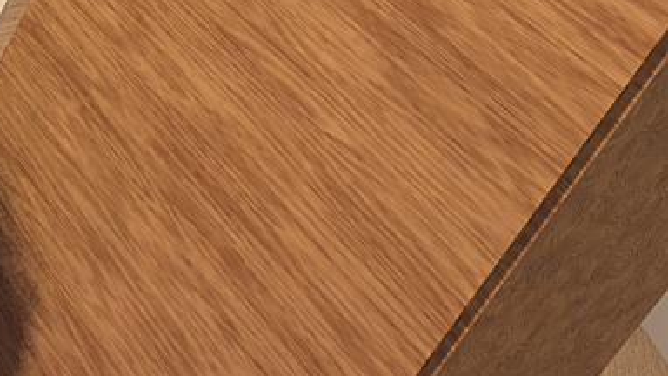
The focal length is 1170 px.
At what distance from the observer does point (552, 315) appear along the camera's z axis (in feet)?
1.914

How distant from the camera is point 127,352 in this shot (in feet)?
2.223

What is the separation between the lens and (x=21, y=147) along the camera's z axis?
766mm

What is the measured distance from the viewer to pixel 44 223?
0.741 m

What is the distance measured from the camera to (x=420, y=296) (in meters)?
0.551

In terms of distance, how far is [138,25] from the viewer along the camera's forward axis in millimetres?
703

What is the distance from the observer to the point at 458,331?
540mm
